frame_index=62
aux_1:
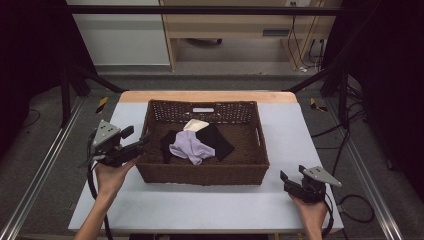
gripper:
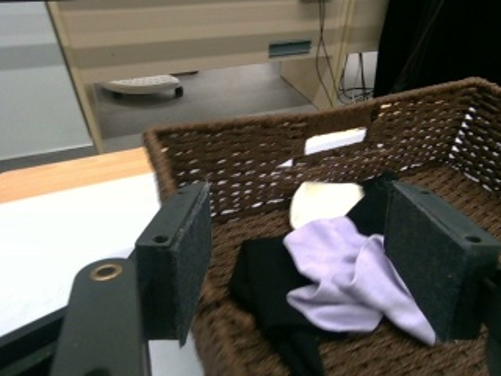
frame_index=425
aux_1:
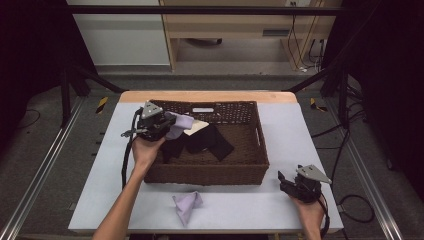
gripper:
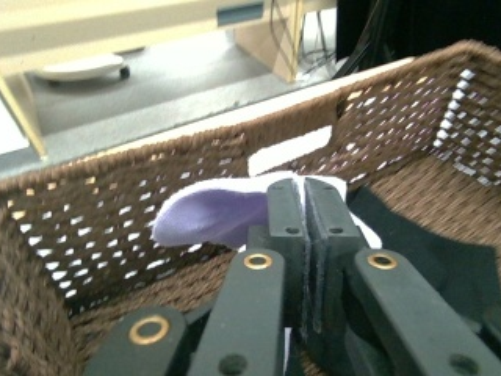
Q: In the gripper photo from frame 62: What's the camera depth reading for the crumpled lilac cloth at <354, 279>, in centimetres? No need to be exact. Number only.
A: 25
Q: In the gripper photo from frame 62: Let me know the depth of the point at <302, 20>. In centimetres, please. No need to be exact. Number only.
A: 150
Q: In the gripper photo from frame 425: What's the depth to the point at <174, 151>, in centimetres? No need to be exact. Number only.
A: 21
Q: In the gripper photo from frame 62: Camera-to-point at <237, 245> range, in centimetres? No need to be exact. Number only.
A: 33
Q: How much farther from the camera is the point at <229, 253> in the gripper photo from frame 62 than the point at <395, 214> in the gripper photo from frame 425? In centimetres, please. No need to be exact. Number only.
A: 8
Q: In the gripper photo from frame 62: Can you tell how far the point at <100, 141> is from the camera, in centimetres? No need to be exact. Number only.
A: 150
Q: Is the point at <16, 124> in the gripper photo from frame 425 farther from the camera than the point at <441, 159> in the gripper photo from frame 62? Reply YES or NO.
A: YES
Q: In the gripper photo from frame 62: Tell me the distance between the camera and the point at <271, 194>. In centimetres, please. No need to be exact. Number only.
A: 36
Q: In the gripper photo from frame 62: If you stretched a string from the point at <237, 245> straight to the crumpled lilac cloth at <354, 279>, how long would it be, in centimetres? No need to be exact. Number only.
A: 12
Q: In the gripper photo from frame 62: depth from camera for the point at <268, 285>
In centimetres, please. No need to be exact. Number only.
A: 28
